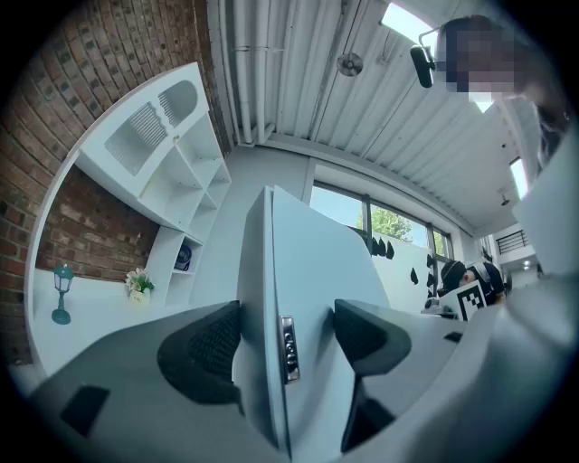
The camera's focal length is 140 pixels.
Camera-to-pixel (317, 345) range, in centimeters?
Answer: 7.5
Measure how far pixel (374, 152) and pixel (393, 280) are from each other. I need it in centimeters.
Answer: 198.3
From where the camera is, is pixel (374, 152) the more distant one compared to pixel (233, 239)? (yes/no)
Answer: Yes
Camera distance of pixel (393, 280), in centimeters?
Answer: 175.6
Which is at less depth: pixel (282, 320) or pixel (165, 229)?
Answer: pixel (282, 320)
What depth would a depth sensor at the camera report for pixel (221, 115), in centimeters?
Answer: 116.9
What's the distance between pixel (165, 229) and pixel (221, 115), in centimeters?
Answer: 137.4
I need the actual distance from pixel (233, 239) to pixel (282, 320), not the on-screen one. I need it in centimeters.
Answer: 134.0
